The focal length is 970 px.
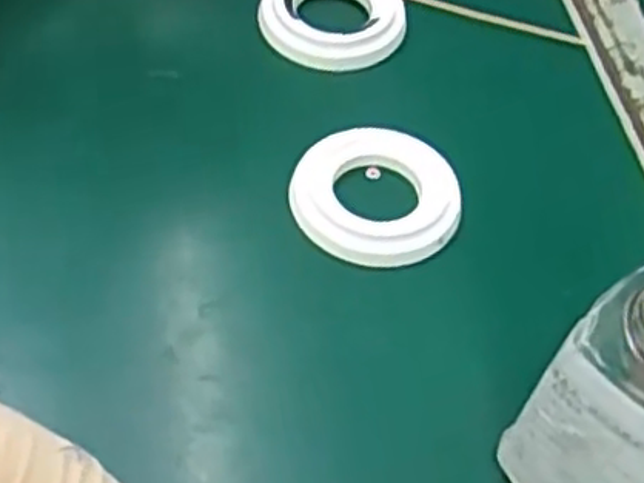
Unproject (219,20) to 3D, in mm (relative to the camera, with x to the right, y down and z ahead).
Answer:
(-57, -122, 539)

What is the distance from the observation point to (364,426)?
1.154 feet

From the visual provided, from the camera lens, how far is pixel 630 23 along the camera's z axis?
1.753 feet

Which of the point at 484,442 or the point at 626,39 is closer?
the point at 484,442

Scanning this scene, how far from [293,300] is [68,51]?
217 millimetres

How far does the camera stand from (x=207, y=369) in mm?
368

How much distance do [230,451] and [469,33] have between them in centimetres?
27.8

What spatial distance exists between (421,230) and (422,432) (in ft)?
0.318

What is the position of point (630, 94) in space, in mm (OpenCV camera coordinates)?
(151, -71, 492)

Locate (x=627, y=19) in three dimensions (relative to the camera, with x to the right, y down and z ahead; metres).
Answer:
(0.163, -0.118, 0.537)

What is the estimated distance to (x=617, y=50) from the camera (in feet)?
1.689

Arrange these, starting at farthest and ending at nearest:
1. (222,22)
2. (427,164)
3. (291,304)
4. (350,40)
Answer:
(222,22) → (350,40) → (427,164) → (291,304)

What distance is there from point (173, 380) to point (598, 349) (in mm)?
158

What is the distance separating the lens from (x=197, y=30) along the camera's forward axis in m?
0.538

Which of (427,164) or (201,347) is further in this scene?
(427,164)

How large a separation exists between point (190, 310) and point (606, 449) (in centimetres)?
16.8

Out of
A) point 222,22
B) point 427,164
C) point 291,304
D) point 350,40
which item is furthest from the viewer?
point 222,22

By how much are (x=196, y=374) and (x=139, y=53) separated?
228mm

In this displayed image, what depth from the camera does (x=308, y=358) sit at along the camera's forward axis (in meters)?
0.370

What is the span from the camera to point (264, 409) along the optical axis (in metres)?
0.357

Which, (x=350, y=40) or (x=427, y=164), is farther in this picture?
(x=350, y=40)

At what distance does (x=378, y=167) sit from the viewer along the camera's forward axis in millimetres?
441

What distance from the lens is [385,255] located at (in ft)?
1.343
